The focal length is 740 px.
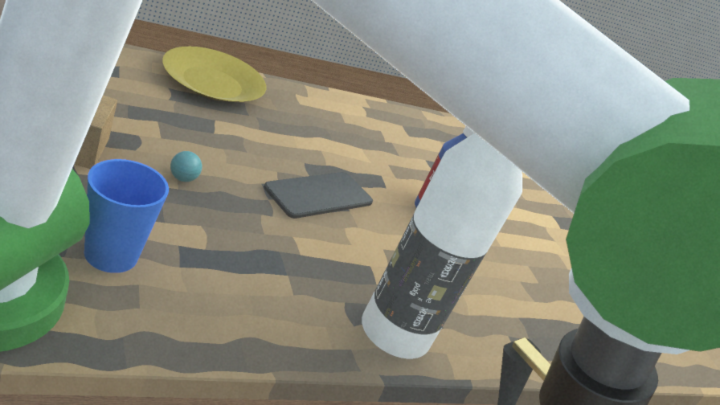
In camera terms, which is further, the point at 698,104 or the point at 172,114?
the point at 172,114

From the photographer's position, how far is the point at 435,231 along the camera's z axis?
75.9cm

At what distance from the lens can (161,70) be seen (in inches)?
46.40

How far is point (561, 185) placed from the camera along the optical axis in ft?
1.252

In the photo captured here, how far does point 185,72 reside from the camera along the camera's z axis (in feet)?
3.910

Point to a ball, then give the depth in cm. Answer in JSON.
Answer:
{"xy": [186, 166], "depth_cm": 93.6}

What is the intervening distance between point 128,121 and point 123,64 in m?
0.165

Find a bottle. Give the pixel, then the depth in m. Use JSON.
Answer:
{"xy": [442, 247], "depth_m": 0.761}

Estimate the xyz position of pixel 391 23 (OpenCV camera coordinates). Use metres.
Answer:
(0.016, -0.093, 0.386)

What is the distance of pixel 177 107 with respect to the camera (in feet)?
3.625

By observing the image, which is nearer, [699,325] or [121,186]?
[699,325]

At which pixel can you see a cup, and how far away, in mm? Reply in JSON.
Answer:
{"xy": [120, 222], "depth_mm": 737}

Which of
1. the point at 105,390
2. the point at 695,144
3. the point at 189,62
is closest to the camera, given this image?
the point at 695,144

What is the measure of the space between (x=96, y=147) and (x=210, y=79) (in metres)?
0.345

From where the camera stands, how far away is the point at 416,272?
786mm

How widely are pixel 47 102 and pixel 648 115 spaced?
1.320 ft

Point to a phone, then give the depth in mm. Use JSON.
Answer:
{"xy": [317, 194], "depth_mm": 1038}

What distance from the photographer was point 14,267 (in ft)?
2.009

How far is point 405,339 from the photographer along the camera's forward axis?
0.828 m

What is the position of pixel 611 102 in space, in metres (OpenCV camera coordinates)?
(0.121, -0.048, 0.360)

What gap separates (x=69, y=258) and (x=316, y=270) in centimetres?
28.6
